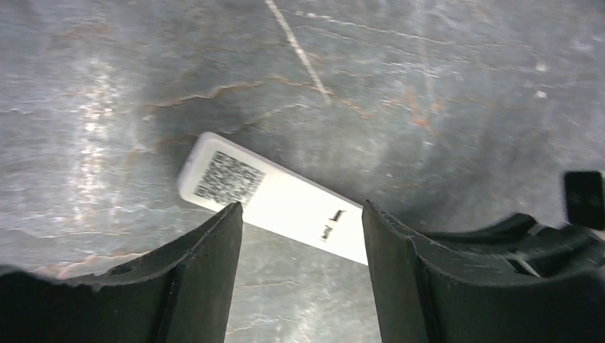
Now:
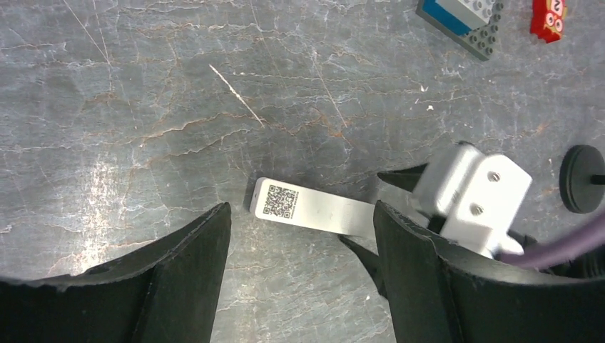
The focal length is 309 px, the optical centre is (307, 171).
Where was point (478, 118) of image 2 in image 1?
[588, 113]
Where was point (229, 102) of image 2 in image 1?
[285, 60]
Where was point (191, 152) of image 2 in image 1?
[221, 133]
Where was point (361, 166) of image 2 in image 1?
[437, 166]
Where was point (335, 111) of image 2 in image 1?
[426, 89]
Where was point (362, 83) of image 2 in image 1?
[469, 51]
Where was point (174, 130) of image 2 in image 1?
[198, 97]
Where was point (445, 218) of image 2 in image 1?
moved
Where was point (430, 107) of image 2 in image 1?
[540, 94]
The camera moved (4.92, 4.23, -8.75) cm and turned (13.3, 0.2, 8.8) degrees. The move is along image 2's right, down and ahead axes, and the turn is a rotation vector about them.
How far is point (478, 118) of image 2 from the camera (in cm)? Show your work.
Same point in image 1: (588, 113)
Lens distortion: small
Corrected for the turn = (588, 113) rotated by (-13.3, -0.2, -8.8) degrees = (571, 145)
Parallax in x = 571 - 478 = 93 px
Pixels from centre = 571 - 307 = 264 px
Depth = (focal length * move right - pixels from centre * move ahead) / parallax = (309 * 4.92 - 264 * (-8.75)) / 93 = (1520.28 - (-2310)) / 93 = 3830.28 / 93 = 41.2 cm
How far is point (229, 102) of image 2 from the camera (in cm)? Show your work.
Same point in image 1: (285, 60)
Lens distortion: small
Corrected for the turn = (285, 60) rotated by (-13.3, -0.2, -8.8) degrees = (275, 140)
Parallax in x = 275 - 229 = 46 px
Pixels from centre = 275 - 307 = -32 px
Depth = (focal length * move right - pixels from centre * move ahead) / parallax = (309 * 4.92 - (-32) * (-8.75)) / 46 = (1520.28 - 280) / 46 = 1240.28 / 46 = 27.0 cm
